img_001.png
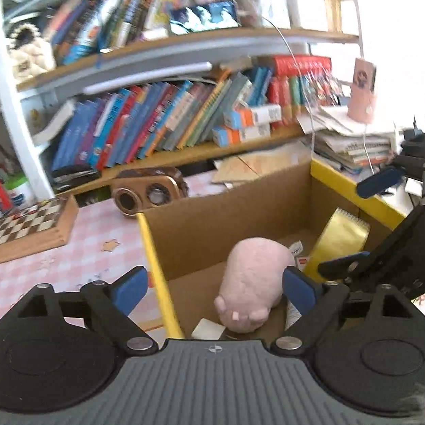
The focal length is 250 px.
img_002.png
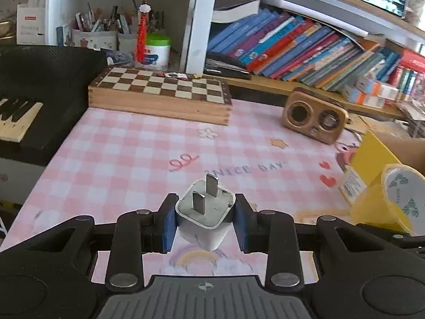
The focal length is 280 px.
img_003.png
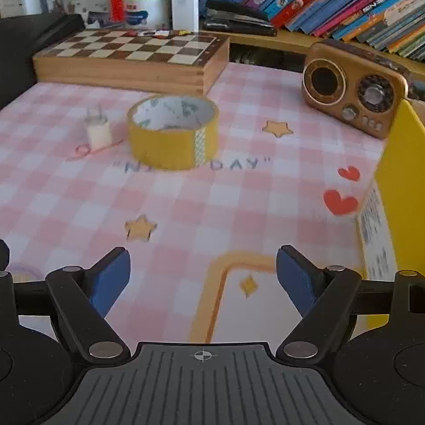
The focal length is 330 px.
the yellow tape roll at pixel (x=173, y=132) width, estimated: 85 mm
